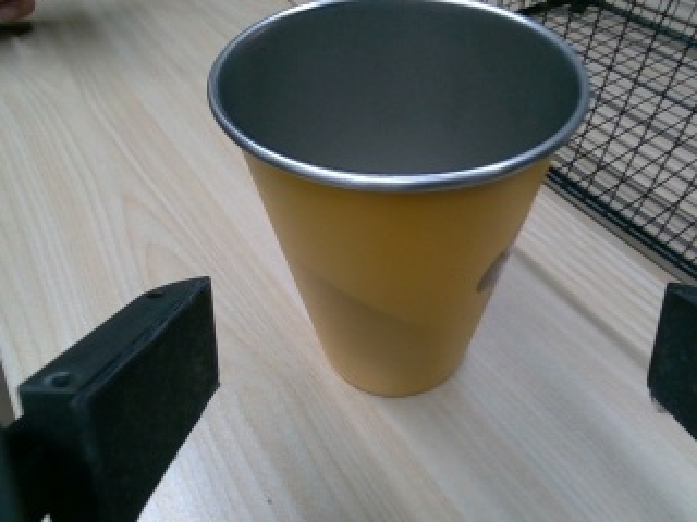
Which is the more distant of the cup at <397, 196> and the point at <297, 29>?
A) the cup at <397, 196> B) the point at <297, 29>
B
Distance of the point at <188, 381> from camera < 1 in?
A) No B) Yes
A
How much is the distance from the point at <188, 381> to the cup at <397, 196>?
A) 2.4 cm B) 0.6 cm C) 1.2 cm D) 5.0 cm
D
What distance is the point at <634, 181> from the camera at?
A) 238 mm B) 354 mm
A
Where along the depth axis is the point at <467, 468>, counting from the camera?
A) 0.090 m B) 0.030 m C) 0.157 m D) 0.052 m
C
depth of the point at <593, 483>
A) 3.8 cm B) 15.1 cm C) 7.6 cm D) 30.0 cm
B
